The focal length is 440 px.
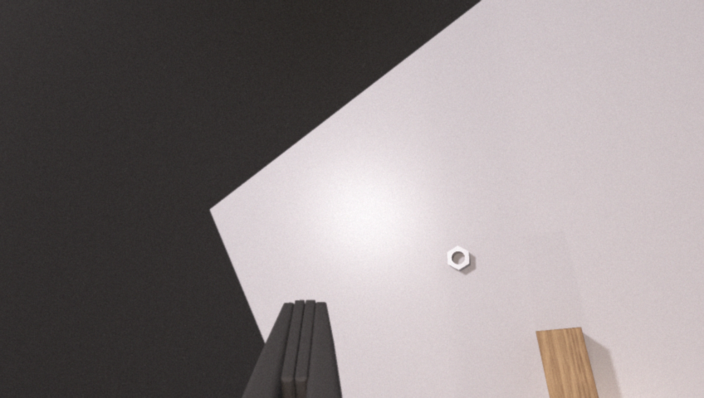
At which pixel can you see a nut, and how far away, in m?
[457,251], 0.410 m

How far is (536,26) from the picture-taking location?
45.7 centimetres

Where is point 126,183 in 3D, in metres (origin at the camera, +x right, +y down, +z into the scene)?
(-0.963, -0.066, 1.886)

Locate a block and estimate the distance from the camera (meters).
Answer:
(566, 363), 0.323 meters

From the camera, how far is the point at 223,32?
194.2 centimetres

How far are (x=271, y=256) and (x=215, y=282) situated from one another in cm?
115.1

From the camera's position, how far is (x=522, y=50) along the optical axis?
0.46 meters

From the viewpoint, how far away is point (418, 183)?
0.45 metres

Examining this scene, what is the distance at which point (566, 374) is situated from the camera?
0.32 m

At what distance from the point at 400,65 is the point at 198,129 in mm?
1488

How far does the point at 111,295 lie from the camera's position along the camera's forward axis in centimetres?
172.3

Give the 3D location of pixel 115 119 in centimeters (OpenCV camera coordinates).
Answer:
(-109.5, -36.7, 204.7)

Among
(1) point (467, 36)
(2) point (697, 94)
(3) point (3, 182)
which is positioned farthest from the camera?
(3) point (3, 182)

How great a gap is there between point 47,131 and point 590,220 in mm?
2565

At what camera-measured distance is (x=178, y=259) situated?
5.411 feet

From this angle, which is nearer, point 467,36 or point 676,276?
point 676,276

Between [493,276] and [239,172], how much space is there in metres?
1.39

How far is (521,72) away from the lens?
44.8 cm

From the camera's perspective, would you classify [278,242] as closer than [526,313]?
No
